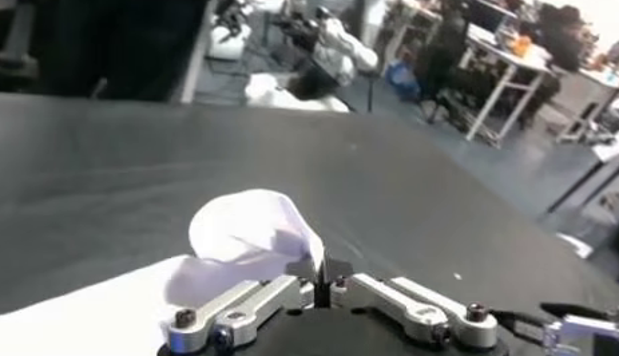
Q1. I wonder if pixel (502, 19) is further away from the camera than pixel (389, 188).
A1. yep

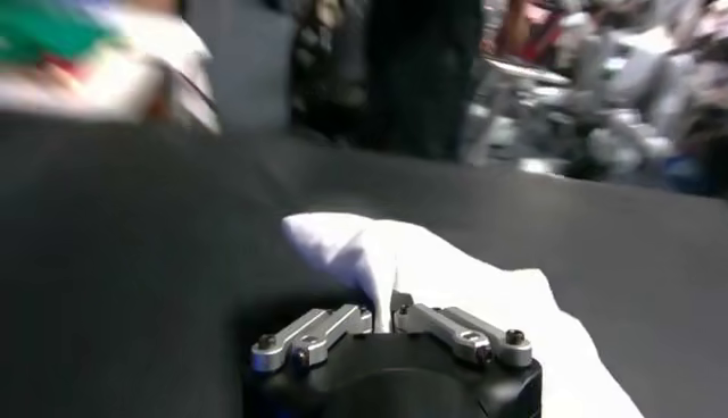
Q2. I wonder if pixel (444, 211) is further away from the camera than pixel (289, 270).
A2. yep

